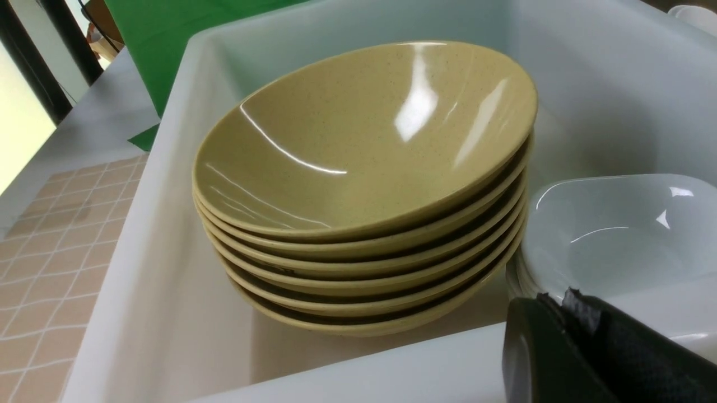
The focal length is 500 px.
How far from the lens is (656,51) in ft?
1.107

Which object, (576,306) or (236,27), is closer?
(576,306)

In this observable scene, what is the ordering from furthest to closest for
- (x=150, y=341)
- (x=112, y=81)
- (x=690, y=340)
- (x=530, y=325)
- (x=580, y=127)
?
(x=112, y=81) → (x=580, y=127) → (x=150, y=341) → (x=690, y=340) → (x=530, y=325)

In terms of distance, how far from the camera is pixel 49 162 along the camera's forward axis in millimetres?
734

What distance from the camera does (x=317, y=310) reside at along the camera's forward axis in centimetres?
25.6

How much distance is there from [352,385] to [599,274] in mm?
180

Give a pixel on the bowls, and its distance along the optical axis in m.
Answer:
(363, 168), 0.407 m

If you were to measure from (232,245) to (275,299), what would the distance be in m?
0.036

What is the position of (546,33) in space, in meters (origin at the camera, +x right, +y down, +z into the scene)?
(0.176, -0.165, 0.481)

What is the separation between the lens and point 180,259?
304mm

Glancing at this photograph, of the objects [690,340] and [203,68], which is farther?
[203,68]

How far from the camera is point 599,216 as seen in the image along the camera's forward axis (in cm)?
31.3

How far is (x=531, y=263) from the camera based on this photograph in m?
0.285

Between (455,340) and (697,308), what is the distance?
0.083 m

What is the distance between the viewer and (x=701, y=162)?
31.8cm

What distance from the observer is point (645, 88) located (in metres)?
0.357

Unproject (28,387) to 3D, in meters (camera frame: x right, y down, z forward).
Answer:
(-0.263, 0.143, 0.401)

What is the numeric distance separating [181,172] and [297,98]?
0.107m
